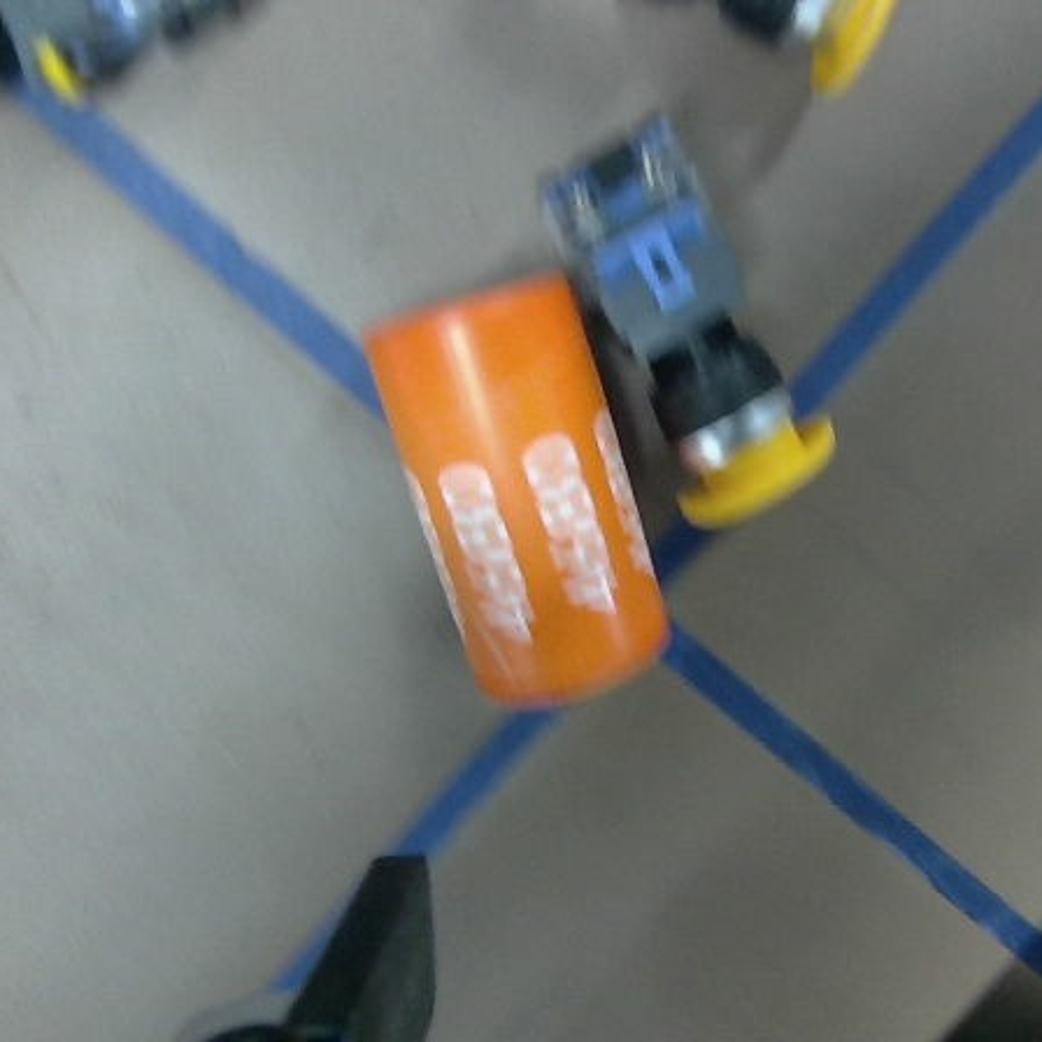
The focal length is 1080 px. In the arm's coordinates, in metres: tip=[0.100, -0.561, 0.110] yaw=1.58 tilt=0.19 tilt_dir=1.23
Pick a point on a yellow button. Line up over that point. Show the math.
Yellow button: at (696, 357)
Spot straight below the gripper: (634, 633)
Gap right in the picture ≈ 0.012 m
Gap up in the picture ≈ 0.071 m
Picture right, in the arm's axes = (cos(yaw), sin(yaw)) = (cos(1.58), sin(1.58)) = (-0.009, 1.000)
Picture up, in the arm's axes = (-sin(yaw), cos(yaw)) = (-1.000, -0.009)
Move = gap right × picture right + gap up × picture up = 0.012 × (-0.009, 1.000) + 0.071 × (-1.000, -0.009) = (-0.071, 0.011) m
New position = tip + move = (0.100, -0.561) + (-0.071, 0.011) = (0.029, -0.550) m
Length of the move = √((-0.071)² + 0.011²) = 0.072 m
Lined up to begin with (within 0.02 m)? 0.072 ≥ 0.02, so no
